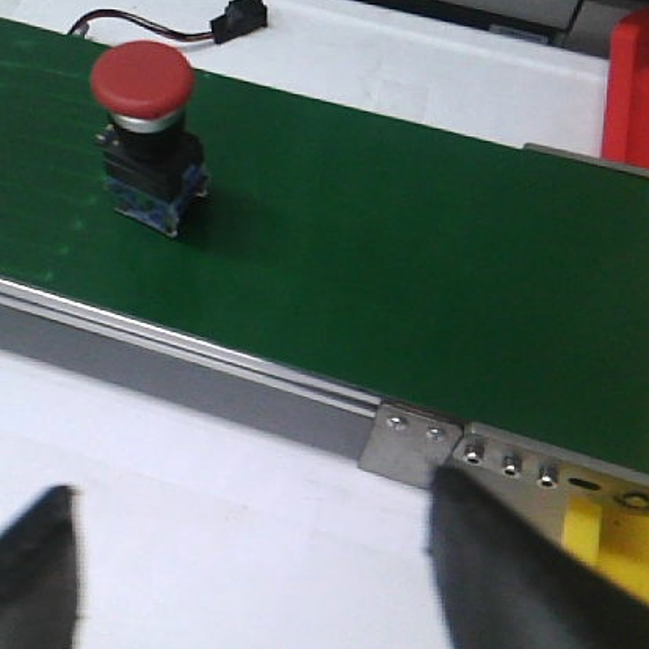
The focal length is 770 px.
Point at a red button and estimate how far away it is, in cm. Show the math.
Position in the image: (141, 77)
Edge pixels: (91, 79), (193, 79)
Size in the image = 193 - 91 = 102 px
Actual size ≈ 3.7 cm
Distance = focal length × actual size / size in the image = 770 × 3.7 / 102 = 27.9 cm
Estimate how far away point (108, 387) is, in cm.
38.4
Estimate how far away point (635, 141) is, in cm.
46.7
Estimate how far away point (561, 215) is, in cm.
35.2
